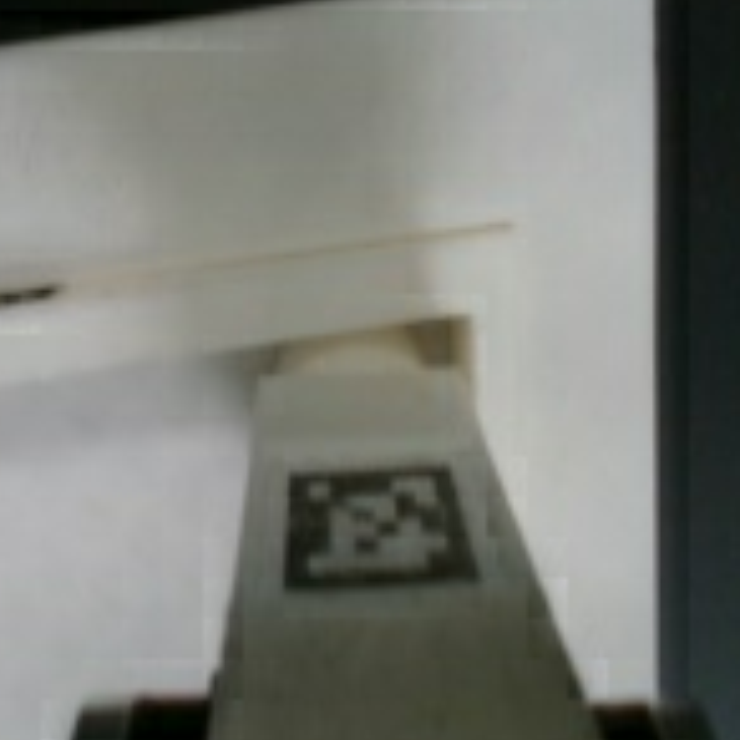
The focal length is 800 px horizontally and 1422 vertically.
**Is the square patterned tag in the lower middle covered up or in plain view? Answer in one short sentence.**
The square tag is in plain view.

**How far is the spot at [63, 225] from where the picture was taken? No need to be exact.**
~12 cm

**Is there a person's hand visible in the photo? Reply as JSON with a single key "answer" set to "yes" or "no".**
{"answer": "no"}

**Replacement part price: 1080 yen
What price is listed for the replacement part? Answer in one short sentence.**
The replacement part is listed at 1080 yen.

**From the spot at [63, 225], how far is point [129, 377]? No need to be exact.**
~3 cm

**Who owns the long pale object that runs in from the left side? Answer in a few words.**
Can't tell from the photo.

